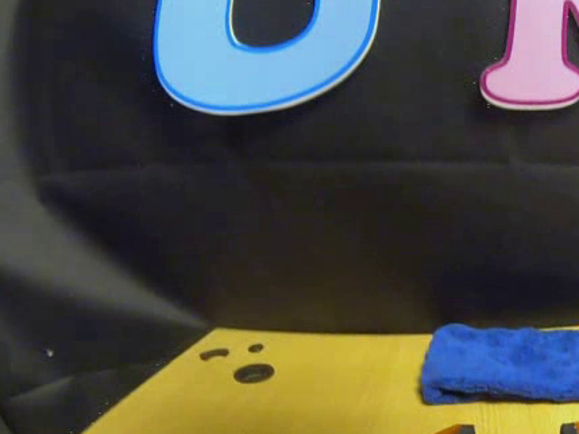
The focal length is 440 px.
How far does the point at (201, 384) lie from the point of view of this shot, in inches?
20.1 in
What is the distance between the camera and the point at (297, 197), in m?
0.500 m
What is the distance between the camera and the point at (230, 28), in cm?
43.9 cm
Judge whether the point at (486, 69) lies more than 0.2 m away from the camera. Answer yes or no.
yes
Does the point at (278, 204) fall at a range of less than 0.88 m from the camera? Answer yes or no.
yes
